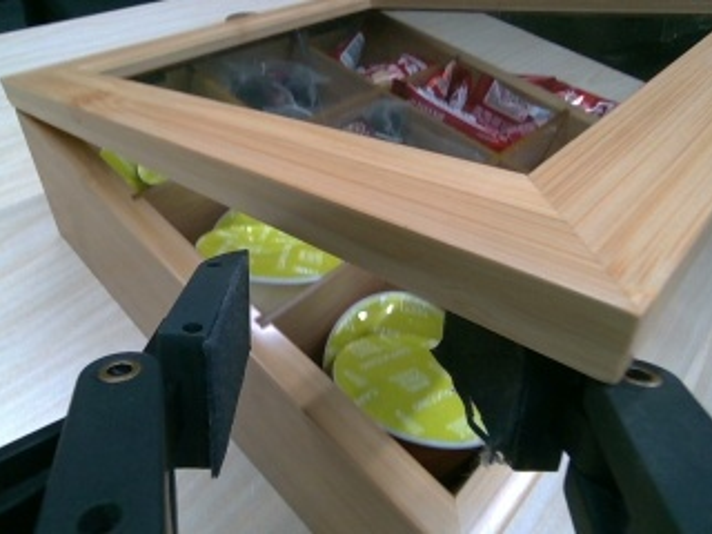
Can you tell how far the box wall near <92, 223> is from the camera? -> 186mm.
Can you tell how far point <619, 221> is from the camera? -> 77mm.
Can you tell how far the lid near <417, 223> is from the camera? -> 76mm.
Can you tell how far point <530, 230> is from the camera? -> 75mm.
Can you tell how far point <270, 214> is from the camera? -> 96mm.
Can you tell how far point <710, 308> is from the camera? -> 291mm.
